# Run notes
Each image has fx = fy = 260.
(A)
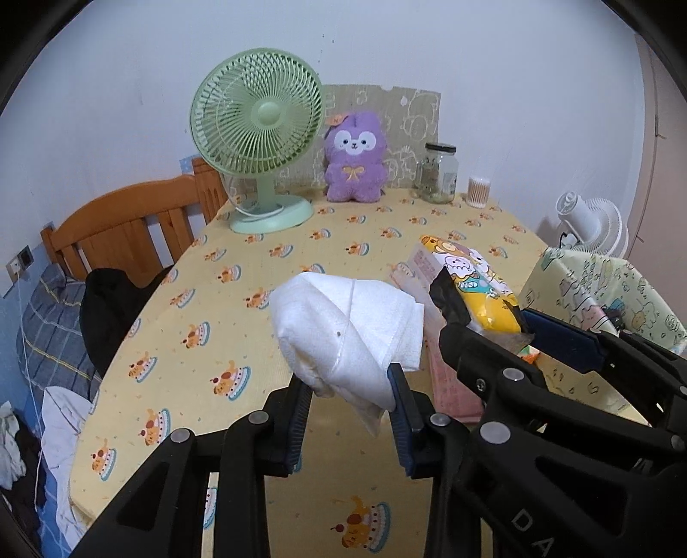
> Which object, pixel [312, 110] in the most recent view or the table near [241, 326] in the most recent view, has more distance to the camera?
Pixel [312, 110] in the most recent view.
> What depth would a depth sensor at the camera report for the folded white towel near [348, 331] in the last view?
10.6 cm.
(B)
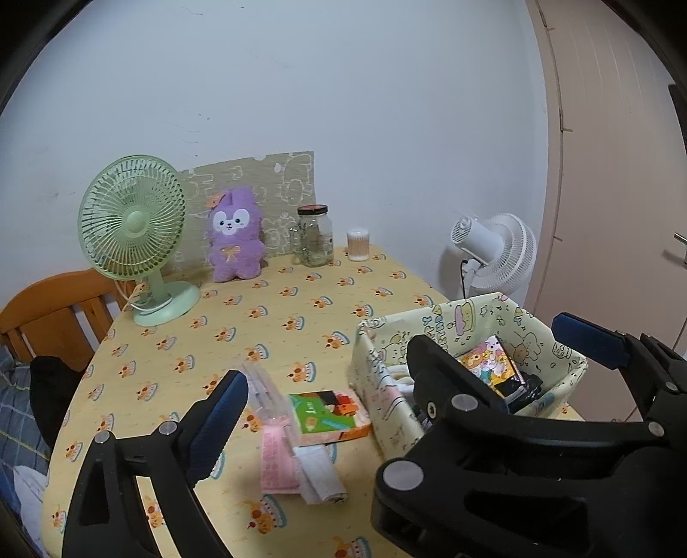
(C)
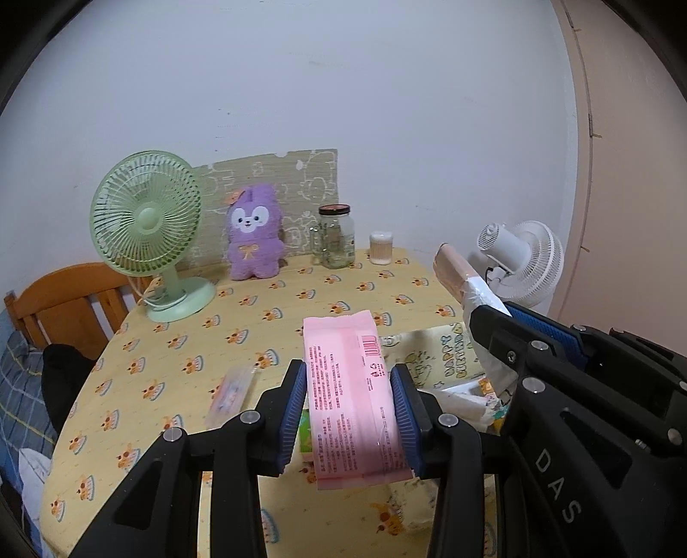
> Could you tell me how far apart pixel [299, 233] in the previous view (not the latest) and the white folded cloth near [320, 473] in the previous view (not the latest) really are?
51.7 cm.
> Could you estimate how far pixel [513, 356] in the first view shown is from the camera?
7.8 cm.
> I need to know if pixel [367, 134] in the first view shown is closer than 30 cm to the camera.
No.
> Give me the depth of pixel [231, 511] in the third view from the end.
3.9 cm.
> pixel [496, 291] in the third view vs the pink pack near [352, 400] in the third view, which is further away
Pixel [496, 291] in the third view.
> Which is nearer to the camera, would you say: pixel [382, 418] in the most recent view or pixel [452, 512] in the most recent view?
Pixel [452, 512] in the most recent view.
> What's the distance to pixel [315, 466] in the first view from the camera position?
16.3 cm.
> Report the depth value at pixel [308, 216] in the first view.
50.1 cm.
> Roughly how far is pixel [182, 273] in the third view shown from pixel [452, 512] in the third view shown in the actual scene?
77.0 cm.
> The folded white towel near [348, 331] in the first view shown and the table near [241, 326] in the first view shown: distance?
20.5 cm.
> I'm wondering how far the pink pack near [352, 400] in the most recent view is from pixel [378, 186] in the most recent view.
66.9 cm.
